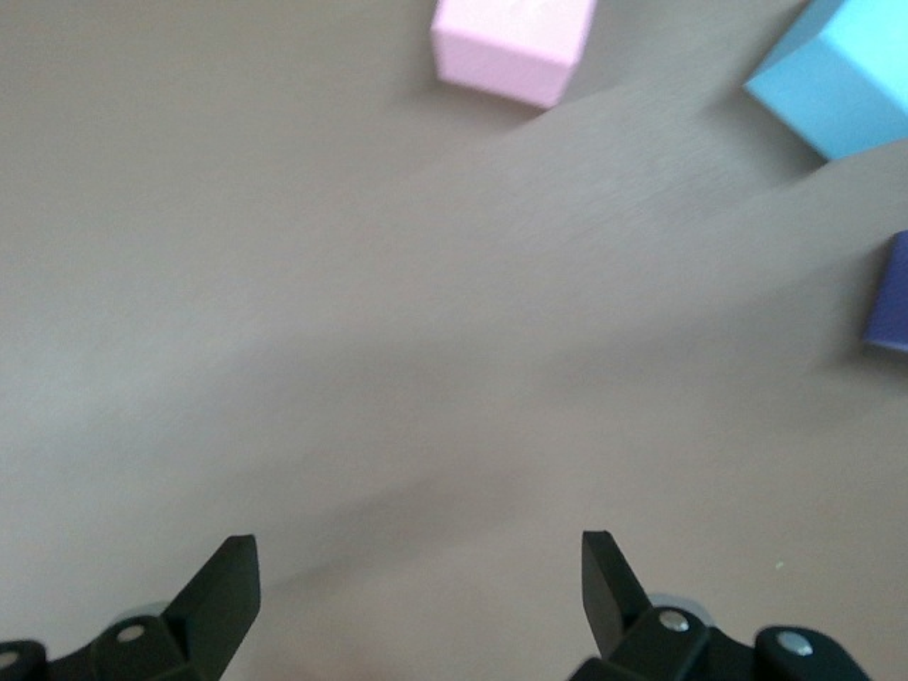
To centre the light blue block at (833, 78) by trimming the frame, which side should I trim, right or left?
Left.
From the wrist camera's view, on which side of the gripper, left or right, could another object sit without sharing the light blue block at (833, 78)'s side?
Left.
